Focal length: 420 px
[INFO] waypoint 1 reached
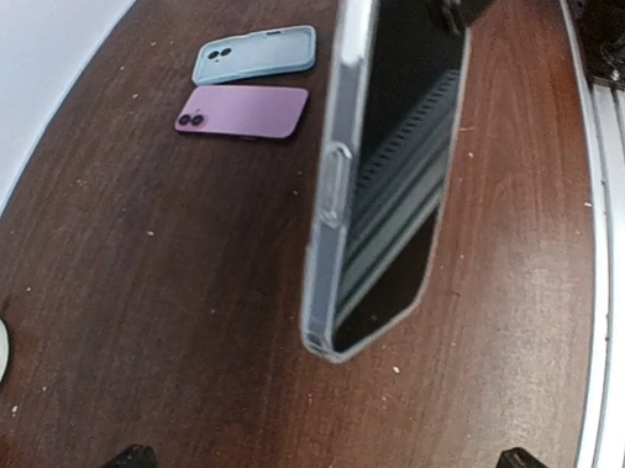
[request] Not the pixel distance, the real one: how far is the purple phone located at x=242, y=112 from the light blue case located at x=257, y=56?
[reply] 9.6 cm.
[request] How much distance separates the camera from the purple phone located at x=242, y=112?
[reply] 43.4 cm.
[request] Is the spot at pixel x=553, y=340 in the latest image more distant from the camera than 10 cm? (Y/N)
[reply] Y.
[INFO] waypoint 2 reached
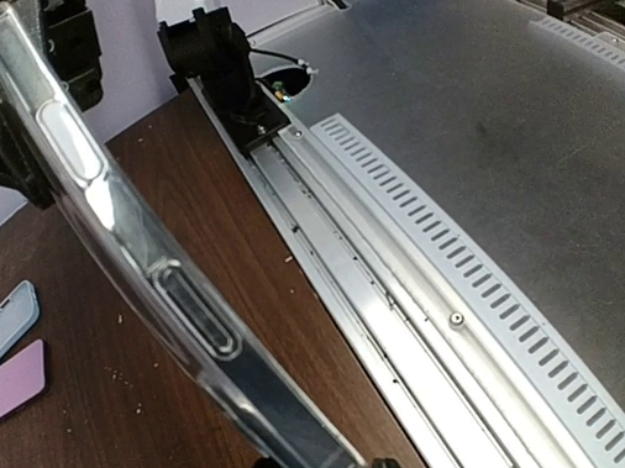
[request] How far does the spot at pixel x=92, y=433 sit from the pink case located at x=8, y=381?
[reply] 16.2 cm.
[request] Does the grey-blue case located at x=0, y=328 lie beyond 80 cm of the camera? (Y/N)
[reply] N.
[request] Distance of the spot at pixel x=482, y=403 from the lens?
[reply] 24.4 cm.
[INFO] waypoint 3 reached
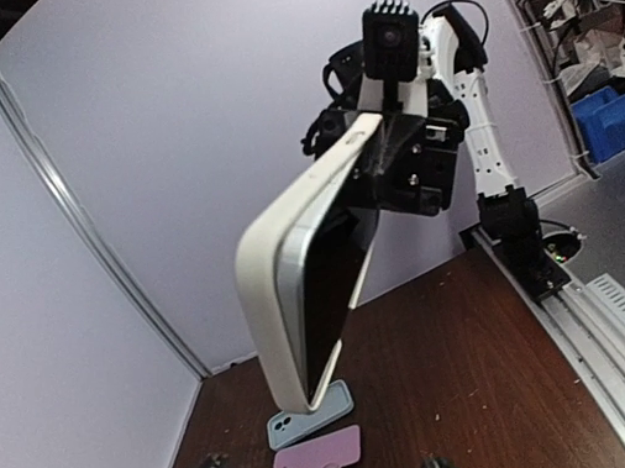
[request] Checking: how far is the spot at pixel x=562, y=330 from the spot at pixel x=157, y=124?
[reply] 80.4 cm.
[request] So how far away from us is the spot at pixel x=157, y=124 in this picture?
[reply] 79.5 cm.
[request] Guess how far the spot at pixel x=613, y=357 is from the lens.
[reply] 38.9 cm.
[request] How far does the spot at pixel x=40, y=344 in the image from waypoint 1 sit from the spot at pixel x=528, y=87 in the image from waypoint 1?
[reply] 58.9 cm.
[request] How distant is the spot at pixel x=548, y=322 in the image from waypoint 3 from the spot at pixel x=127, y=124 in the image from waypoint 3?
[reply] 84.7 cm.
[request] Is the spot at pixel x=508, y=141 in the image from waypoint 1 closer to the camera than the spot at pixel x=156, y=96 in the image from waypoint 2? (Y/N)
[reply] Y.
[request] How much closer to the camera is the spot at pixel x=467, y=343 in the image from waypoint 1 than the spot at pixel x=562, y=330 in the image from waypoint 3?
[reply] 18.3 cm.
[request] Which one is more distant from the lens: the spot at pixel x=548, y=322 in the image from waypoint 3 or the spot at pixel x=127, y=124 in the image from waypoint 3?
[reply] The spot at pixel x=127, y=124 in the image from waypoint 3.
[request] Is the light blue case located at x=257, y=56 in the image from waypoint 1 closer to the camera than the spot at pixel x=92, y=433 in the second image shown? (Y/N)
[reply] N.
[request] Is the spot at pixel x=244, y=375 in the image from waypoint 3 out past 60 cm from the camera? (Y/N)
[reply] Y.
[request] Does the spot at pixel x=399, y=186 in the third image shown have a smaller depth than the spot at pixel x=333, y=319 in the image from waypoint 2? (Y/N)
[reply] Y.
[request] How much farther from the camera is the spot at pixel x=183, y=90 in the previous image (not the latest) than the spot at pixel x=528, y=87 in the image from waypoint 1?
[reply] 26.3 cm.
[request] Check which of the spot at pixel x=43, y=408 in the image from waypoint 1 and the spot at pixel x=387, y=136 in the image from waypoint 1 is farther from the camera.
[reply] The spot at pixel x=43, y=408 in the image from waypoint 1.
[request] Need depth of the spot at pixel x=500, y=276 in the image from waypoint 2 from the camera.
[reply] 29.4 cm.
